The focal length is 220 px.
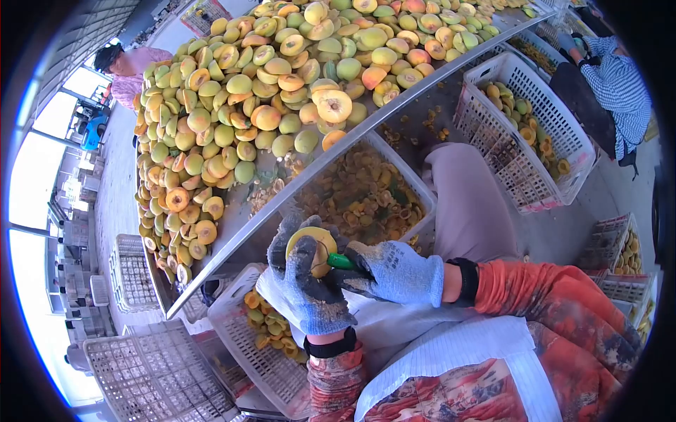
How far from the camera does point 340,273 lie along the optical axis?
0.249 metres

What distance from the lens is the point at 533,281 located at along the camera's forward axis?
0.559 feet

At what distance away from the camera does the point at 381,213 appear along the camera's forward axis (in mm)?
609

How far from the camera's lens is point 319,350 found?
23.3cm

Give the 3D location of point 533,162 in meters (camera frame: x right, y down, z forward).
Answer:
(0.582, -0.164, 0.442)

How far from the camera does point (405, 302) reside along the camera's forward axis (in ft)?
0.746

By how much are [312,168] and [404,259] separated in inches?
10.28

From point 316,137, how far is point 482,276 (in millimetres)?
424

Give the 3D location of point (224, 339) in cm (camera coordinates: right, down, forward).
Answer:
(-45.7, 48.4, 66.2)

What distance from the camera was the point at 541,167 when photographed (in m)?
0.406

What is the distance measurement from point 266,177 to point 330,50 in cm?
35.9

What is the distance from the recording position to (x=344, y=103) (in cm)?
39.8

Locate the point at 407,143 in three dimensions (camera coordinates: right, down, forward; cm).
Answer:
(27.5, -30.0, 82.7)

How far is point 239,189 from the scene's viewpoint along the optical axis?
0.523 m

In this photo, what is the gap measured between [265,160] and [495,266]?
1.707 feet

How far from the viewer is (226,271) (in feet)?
2.133
